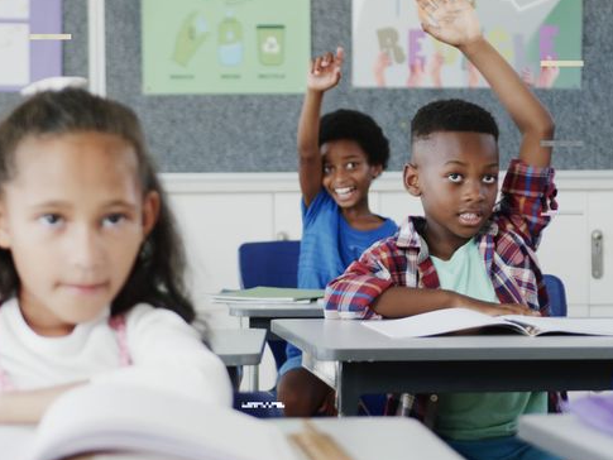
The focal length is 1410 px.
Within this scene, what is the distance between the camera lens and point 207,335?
1.38 metres

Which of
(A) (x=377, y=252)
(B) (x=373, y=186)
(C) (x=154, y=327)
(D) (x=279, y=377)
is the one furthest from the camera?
(B) (x=373, y=186)

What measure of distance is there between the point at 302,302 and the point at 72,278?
162 cm

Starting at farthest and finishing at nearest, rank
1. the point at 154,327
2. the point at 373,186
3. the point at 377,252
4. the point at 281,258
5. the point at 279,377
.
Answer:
the point at 373,186 → the point at 281,258 → the point at 279,377 → the point at 377,252 → the point at 154,327

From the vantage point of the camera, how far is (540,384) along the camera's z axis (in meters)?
1.86

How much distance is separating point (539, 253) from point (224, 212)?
3.14ft

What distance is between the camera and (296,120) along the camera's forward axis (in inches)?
172

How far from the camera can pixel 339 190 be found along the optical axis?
3253mm

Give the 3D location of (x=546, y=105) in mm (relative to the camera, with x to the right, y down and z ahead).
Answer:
(745, -387, 4353)

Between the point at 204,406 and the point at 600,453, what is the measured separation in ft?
0.86

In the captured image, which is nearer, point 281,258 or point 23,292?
point 23,292

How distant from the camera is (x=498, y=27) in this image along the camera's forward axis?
4.38m

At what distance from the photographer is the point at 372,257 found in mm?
2350

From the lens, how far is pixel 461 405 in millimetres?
2201

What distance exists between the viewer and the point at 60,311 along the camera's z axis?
1196 mm

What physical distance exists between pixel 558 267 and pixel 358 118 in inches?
39.2

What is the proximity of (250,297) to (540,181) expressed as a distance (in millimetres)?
729

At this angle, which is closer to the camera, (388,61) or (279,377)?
(279,377)

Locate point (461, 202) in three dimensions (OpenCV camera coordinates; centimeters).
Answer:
(26, -5, 233)

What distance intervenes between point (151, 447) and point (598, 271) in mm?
3576

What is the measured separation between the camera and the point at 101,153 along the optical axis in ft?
3.90

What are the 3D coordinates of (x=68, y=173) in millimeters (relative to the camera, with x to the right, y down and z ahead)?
(-195, -46, 1184)

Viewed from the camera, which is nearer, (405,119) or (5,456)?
(5,456)
